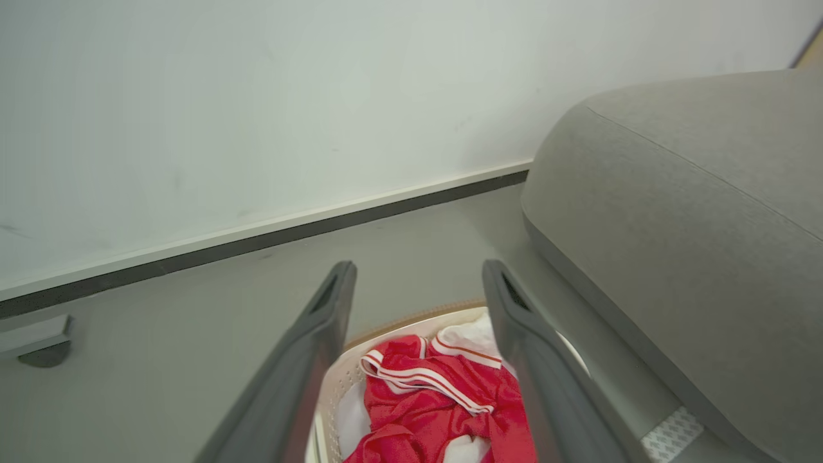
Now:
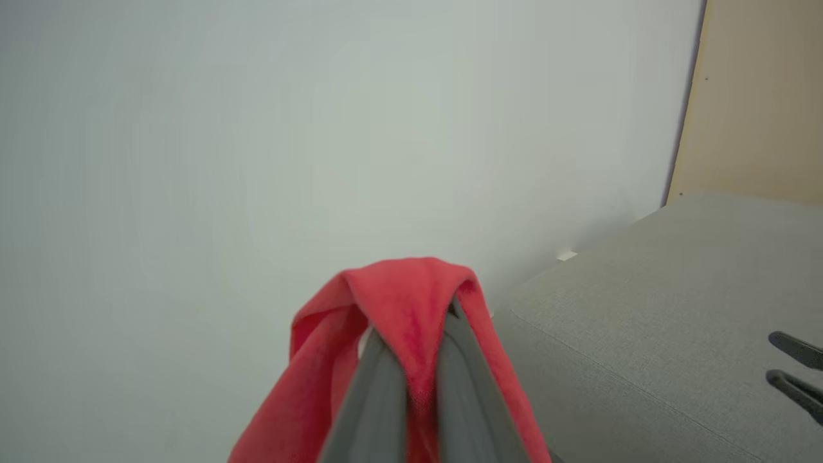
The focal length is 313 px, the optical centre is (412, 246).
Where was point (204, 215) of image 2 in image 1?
out of view
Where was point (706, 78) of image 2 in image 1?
out of view
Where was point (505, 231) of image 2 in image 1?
[591, 40]
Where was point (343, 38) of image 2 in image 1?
out of view
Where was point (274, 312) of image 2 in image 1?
[293, 58]
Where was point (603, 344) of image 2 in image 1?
[707, 145]
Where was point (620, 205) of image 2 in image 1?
[734, 63]
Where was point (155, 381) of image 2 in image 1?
[155, 110]
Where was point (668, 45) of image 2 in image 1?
out of view
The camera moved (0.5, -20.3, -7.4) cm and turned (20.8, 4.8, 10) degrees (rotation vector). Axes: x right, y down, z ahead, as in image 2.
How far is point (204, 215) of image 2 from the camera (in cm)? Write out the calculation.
In image 1: out of view, so can't triangulate
Depth by eye: about 49.9 cm
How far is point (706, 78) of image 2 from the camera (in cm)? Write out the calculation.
In image 1: out of view, so can't triangulate
Depth by eye: about 113.5 cm
